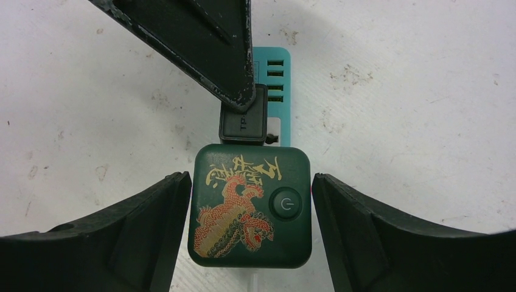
Question: Would the teal power strip need a longer hook than the dark green cube seen at (249,232) to pull it in to the camera?
Answer: Yes

Question: Discarding the one that sits higher in the picture, which of the black adapter or the teal power strip is kept?
Answer: The black adapter

